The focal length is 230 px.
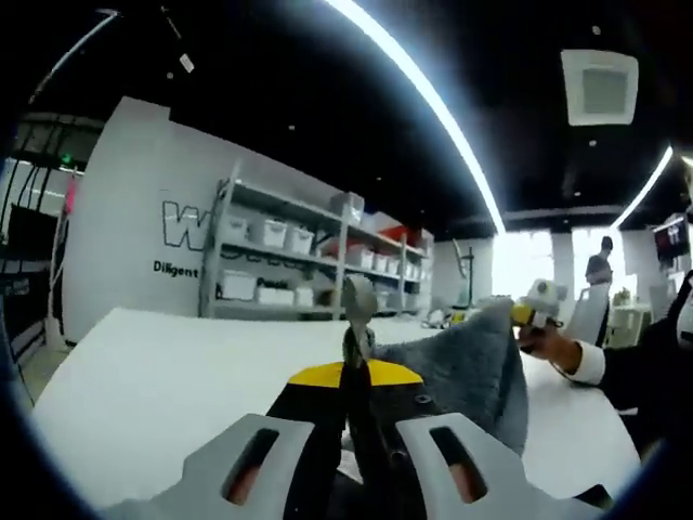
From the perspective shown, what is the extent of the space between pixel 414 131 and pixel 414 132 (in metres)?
0.024

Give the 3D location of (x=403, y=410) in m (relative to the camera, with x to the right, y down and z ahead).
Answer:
(0.019, 0.055, 0.069)

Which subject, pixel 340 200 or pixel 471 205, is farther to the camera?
pixel 471 205

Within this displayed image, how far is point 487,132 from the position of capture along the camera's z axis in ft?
7.393

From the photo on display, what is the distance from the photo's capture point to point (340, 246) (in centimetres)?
284.7

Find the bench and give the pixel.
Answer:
(151, 379)

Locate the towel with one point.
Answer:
[459,363]

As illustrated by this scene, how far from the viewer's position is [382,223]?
4.803 metres

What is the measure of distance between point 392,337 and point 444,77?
2387 mm

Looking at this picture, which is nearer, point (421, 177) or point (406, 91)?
point (406, 91)

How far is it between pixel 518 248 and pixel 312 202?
509.7 cm

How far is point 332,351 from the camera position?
2.056ft

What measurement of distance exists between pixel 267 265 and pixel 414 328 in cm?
214.8

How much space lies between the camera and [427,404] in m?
0.070

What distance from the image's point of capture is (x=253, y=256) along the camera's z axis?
264.4 centimetres

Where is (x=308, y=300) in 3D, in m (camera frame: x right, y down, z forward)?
(-0.529, 0.526, 2.785)

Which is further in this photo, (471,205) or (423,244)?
(423,244)

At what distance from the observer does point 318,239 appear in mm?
3398

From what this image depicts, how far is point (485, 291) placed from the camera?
5115 mm
